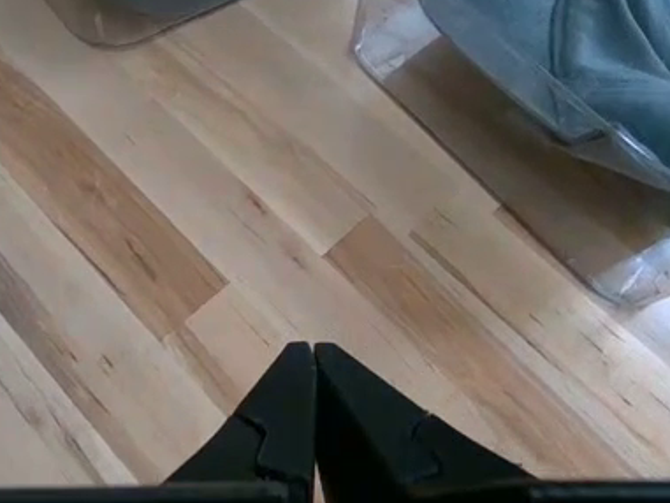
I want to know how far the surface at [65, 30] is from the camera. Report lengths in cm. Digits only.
32.1
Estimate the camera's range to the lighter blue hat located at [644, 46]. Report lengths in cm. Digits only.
29.4
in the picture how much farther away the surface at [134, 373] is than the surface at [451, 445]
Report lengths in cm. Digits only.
17.5
